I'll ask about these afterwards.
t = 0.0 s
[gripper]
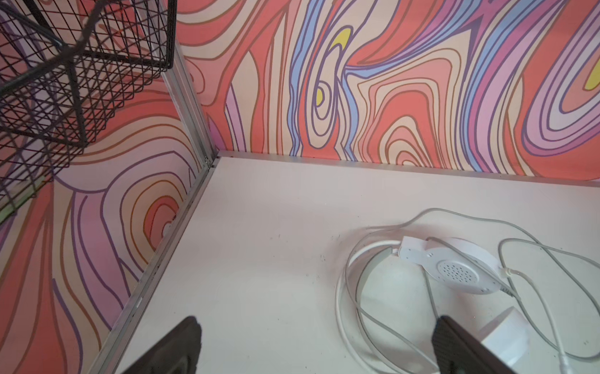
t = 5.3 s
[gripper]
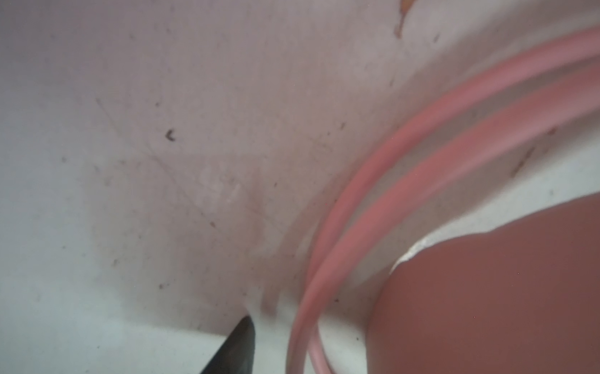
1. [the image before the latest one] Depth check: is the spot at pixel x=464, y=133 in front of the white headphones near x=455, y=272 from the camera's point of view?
No
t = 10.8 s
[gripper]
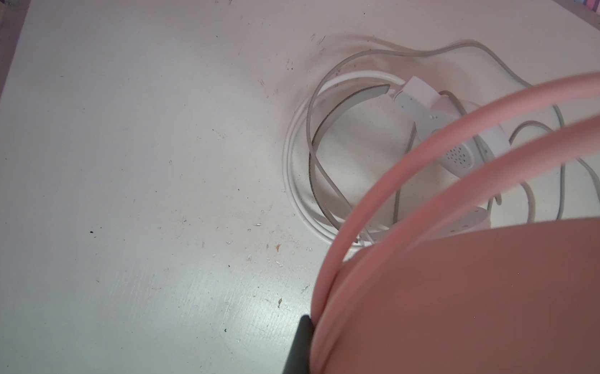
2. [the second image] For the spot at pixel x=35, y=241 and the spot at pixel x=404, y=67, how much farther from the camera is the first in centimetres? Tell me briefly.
About 2.1 centimetres further away.
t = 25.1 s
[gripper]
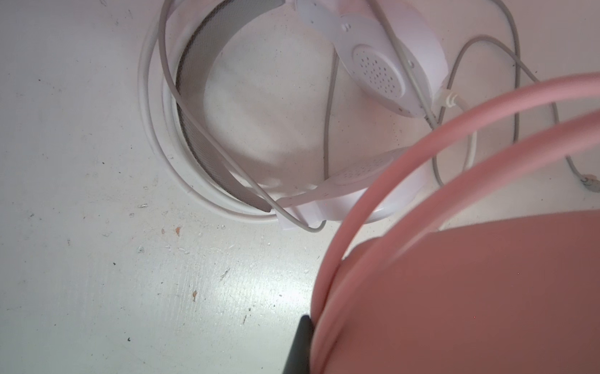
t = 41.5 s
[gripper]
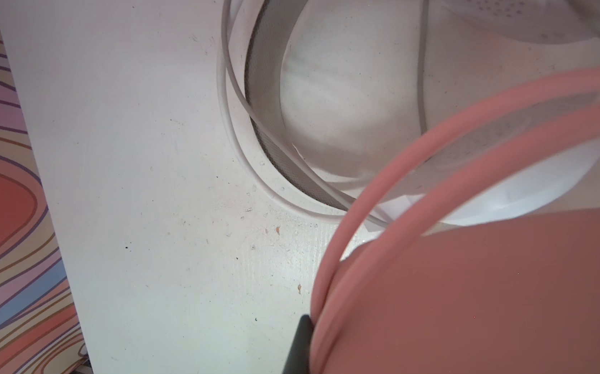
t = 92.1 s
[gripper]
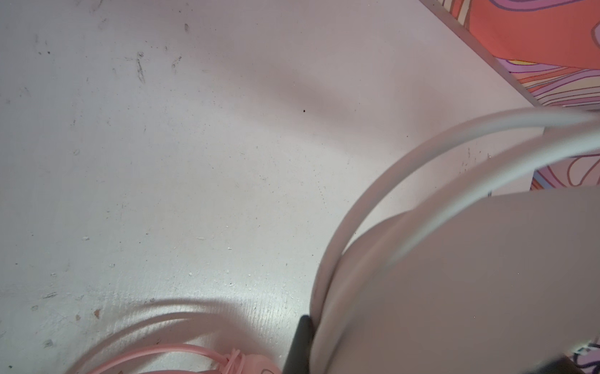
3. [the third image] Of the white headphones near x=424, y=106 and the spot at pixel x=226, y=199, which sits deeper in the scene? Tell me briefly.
Probably the spot at pixel x=226, y=199.
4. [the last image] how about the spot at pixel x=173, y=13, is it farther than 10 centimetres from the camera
Yes
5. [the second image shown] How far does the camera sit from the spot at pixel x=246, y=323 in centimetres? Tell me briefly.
About 9.3 centimetres.
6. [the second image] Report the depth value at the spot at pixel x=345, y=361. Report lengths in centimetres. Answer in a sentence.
Its depth is about 10.3 centimetres.
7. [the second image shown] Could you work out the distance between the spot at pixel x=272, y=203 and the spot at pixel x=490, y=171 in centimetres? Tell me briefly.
Best guess: 6.9 centimetres.
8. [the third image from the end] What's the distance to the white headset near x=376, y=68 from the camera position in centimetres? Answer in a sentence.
The white headset near x=376, y=68 sits about 18.5 centimetres away.
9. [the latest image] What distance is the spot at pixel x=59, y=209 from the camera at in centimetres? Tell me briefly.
Roughly 20.1 centimetres.
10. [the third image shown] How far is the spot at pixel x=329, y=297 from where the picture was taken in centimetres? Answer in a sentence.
I'd say 7.9 centimetres.
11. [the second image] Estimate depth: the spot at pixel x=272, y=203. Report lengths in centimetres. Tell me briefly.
Estimated at 7.8 centimetres.
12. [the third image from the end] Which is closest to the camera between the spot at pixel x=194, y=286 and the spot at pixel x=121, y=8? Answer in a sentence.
The spot at pixel x=121, y=8 sits closer.
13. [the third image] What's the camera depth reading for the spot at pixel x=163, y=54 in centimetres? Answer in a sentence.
It's 27.1 centimetres away.
